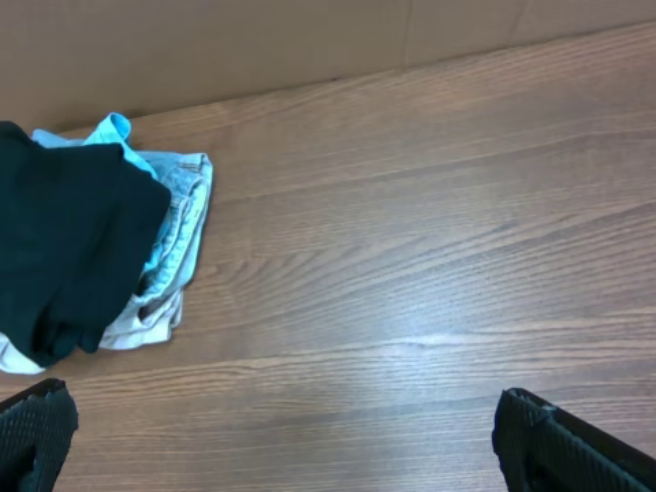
Operator: Answer this for the image: the spot at pixel (37, 219) closer to the camera than the spot at pixel (489, 181)?
Robot: Yep.
Operator: Locate the black garment and estimate the distance from the camera (inches).
Robot: (40, 239), 15.6 inches
Operator: How far does the spot at pixel (21, 417) lie from the point of view of this shot? Answer in a sentence.
Robot: Judging by eye, the spot at pixel (21, 417) is 2.9 inches from the camera.
